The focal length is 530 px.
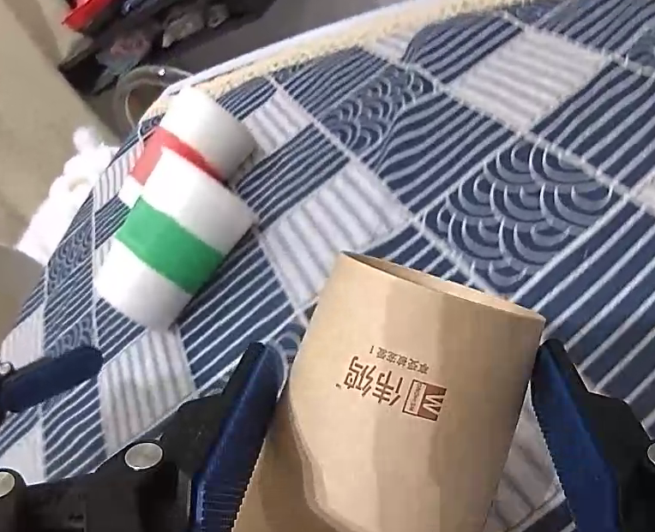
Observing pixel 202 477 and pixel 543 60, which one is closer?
pixel 202 477

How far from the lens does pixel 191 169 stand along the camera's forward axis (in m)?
0.28

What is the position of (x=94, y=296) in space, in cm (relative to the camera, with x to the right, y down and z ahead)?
(-18.9, 2.8, 39.8)

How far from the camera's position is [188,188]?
27.8cm

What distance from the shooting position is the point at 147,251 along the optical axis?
0.916 feet

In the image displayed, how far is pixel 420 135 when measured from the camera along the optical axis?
0.29 metres

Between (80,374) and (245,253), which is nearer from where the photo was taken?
(80,374)

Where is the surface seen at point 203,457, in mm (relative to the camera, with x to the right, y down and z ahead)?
(-21, 32, 83)

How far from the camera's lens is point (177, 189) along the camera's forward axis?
279 mm

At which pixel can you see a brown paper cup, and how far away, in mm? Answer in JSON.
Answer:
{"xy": [391, 465], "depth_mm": 96}

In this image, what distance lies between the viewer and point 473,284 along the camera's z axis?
0.22 metres

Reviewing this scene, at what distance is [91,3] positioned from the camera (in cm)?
101.0

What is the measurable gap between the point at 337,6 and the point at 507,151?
3.309ft

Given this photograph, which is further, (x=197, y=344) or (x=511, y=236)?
(x=197, y=344)

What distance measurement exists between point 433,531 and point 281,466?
0.03 m

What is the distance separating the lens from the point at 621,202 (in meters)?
0.20

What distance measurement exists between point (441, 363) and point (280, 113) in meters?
0.34

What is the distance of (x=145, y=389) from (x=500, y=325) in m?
0.25
